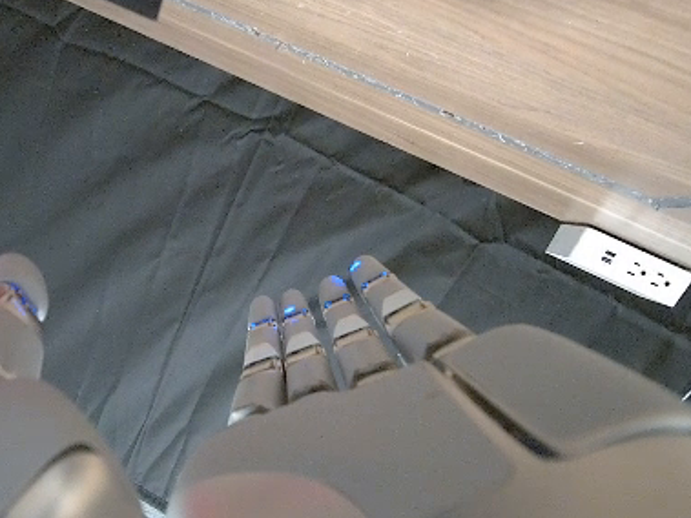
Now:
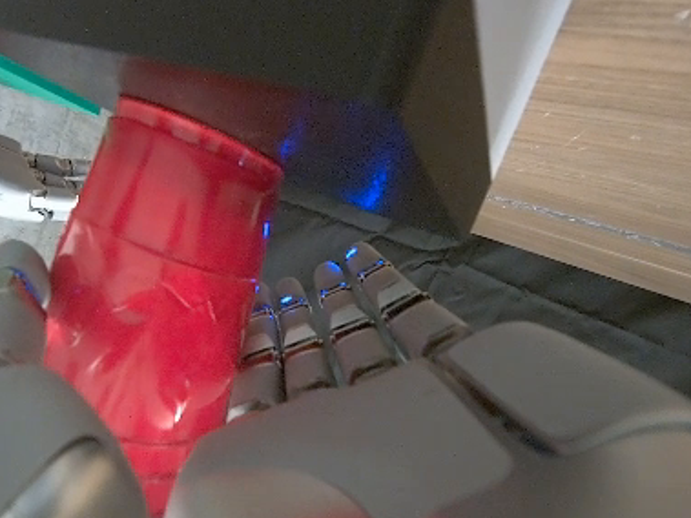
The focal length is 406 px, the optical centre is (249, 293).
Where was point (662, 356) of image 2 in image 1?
[425, 215]
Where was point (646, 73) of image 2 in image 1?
out of view
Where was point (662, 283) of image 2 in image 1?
[427, 149]
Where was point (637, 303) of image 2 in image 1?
[411, 170]
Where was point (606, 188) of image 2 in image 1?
[368, 31]
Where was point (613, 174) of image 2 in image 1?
[369, 10]
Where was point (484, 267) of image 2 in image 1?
[300, 136]
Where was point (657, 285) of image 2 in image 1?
[424, 152]
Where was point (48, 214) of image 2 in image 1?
out of view
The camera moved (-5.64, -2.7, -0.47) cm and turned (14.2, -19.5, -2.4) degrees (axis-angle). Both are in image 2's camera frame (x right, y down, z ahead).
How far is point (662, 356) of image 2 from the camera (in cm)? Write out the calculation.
Same point in image 1: (425, 215)
Lens distortion: small
Corrected for the turn = (425, 215) rotated by (-14.2, 19.5, 2.4) degrees = (624, 323)
Parallax in x = 624 - 662 = -38 px
Pixels from centre = 624 - 249 = 375 px
Depth = (focal length * move right - pixels from centre * move ahead) / parallax = (406 * (-5.64) - 375 * (-0.47)) / (-38) = (-2289.84 - (-176.25)) / (-38) = -2113.59 / (-38) = 55.6 cm
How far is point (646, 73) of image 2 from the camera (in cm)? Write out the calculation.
Same point in image 1: out of view, so can't triangulate
Depth by eye ≈ 15.4 cm
